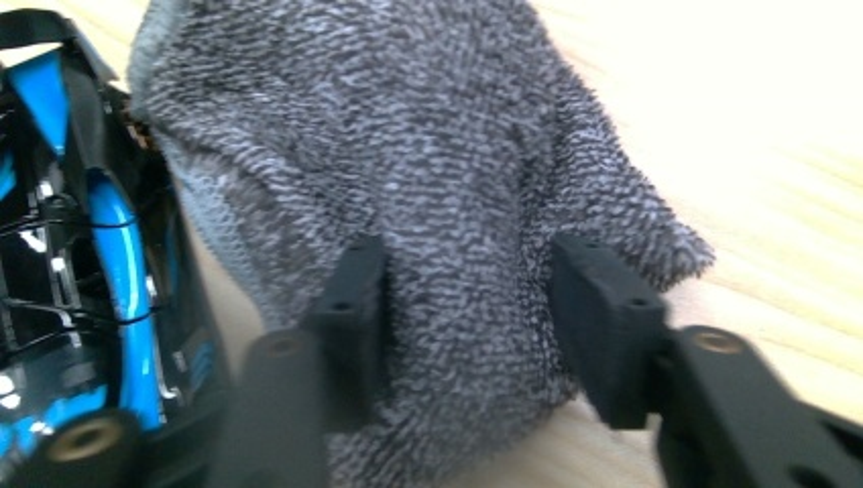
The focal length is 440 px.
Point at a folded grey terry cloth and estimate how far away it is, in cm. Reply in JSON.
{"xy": [428, 153], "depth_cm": 9.2}
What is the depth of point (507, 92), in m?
0.098
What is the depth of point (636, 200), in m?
0.093
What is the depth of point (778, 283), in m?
0.116
